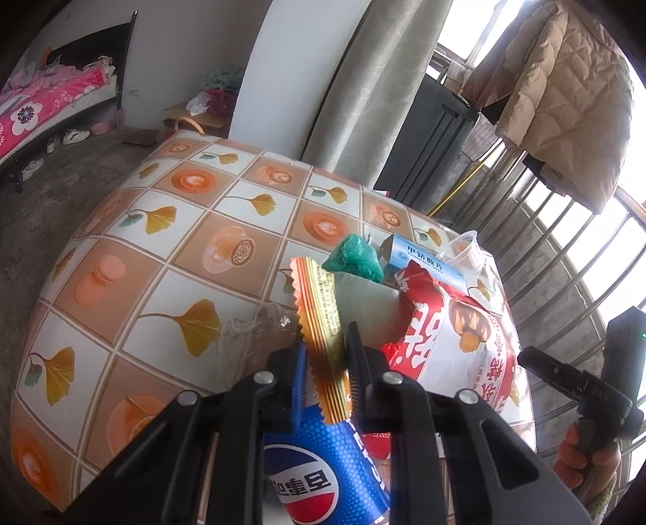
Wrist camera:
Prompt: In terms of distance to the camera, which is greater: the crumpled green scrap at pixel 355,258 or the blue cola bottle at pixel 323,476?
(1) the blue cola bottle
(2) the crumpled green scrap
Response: (2) the crumpled green scrap

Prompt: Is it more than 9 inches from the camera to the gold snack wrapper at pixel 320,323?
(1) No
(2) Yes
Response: (1) No

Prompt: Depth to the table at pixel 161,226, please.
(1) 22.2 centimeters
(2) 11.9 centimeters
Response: (1) 22.2 centimeters

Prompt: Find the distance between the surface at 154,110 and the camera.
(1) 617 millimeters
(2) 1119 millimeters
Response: (2) 1119 millimeters

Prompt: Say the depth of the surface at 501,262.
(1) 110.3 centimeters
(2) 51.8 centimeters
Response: (1) 110.3 centimeters

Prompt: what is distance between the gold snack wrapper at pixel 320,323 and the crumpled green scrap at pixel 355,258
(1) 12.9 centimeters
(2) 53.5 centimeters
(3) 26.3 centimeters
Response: (1) 12.9 centimeters

